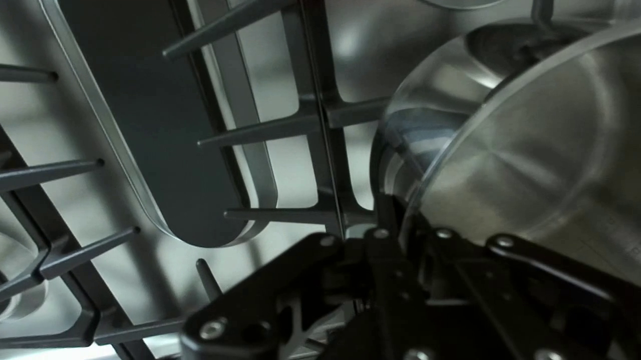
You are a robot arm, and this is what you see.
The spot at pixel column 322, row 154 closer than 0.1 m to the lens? No
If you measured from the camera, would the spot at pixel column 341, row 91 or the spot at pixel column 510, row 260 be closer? spot at pixel column 510, row 260
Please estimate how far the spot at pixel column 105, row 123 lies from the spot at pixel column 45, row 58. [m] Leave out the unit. 0.057
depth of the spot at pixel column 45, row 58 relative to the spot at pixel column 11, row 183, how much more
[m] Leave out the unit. 0.038
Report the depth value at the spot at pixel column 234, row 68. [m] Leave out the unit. 0.263
